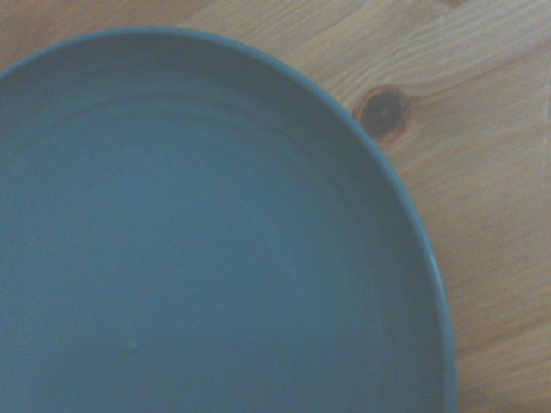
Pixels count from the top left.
> In this picture, how far from the camera is the table near column 490, row 155, in centimeters? Format: JSON
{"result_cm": 14}
> How far apart are the spot at column 393, row 89 and the table near column 490, row 155 in real space, point to point, in centimeters? Format: JSON
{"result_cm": 3}
> Distance from the dark knot near column 384, row 110 to the spot at column 395, row 46, in centimeters? Format: JSON
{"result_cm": 2}
> So how far away from us is the dark knot near column 384, row 110 in this picture, in centimeters? Format: JSON
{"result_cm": 15}
> Kindly provide the distance between the spot at column 294, row 27 and the spot at column 354, row 96. (in centimeters) Format: JSON
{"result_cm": 3}
